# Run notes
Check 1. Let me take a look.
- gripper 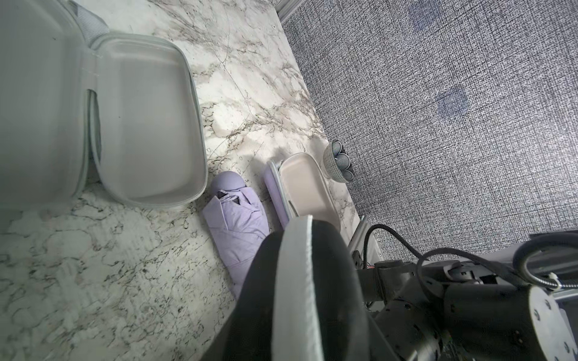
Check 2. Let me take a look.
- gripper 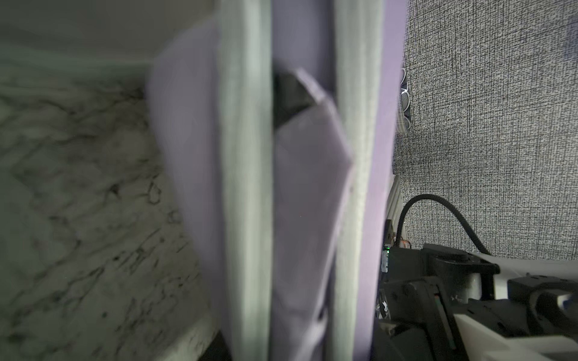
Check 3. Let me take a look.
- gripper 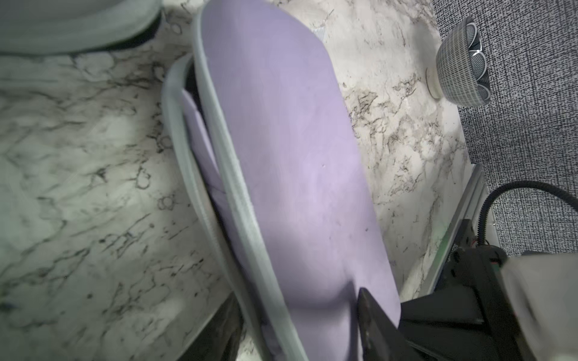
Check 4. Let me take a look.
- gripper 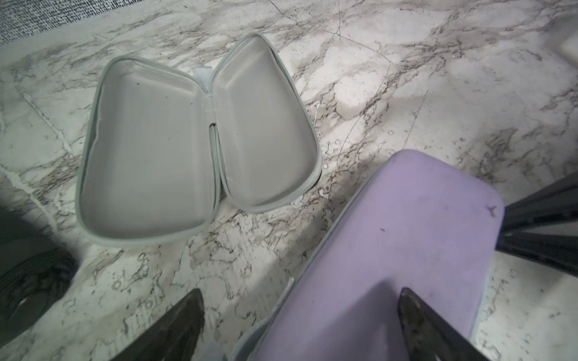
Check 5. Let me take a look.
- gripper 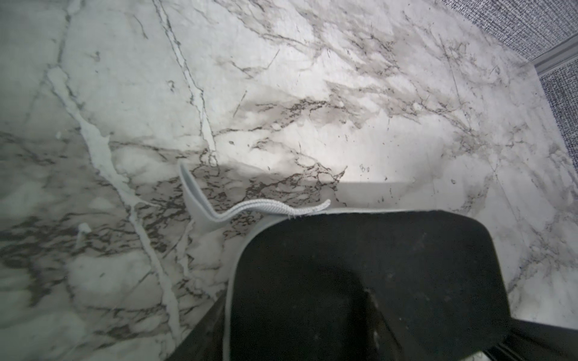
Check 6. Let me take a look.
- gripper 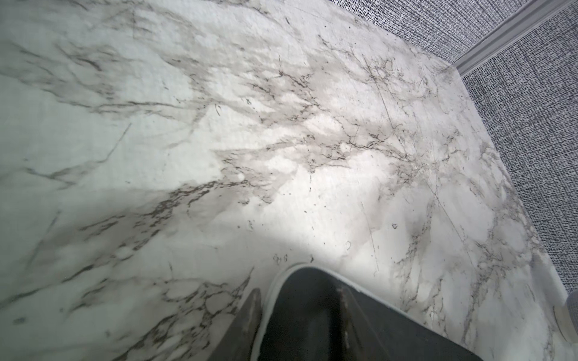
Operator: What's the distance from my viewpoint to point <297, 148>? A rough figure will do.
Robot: 16cm.
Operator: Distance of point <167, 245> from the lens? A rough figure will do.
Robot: 10cm.
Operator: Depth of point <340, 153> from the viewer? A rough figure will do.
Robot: 18cm.
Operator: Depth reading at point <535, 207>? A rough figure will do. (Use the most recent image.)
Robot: 45cm.
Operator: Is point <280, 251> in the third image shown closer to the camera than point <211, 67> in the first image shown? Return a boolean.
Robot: True
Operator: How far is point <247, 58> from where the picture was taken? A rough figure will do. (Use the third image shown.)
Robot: 7cm.
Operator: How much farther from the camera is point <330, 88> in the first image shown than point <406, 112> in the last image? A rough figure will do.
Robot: 42cm.
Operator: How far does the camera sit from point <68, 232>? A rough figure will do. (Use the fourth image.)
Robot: 16cm.
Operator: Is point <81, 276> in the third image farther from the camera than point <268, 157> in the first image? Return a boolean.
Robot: False
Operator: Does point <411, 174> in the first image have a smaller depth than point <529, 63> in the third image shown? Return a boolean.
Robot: False
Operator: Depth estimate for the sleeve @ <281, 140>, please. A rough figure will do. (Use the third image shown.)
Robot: 7cm.
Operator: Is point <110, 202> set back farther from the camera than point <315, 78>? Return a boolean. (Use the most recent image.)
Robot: False
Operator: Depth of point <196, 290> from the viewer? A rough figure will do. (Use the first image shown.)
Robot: 21cm.
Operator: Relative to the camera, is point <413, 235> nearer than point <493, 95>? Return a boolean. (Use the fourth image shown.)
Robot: True
